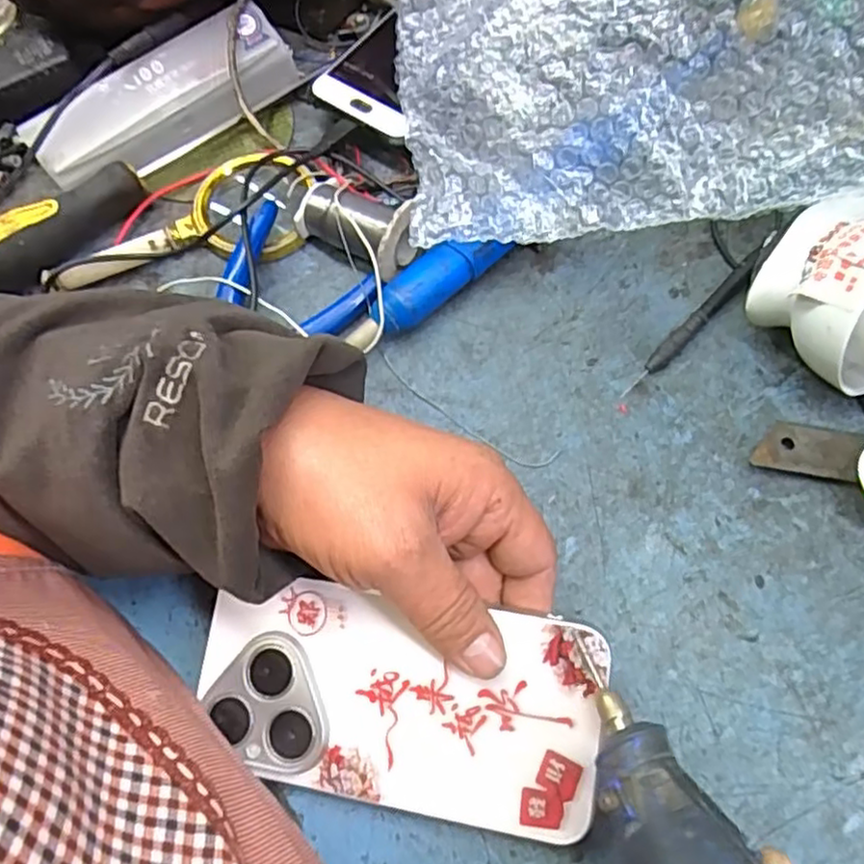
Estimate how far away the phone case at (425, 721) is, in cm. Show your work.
Opposite edges: (200, 677), (601, 737)
Physical size ≈ 15.6 cm
Size in the image = √((601 − 200)² + (737 − 677)²) = 405 px
Focal length ≈ 680 px
Depth = focal length × physical size / size in the image = 680 × 15.6 / 405 = 26.2 cm
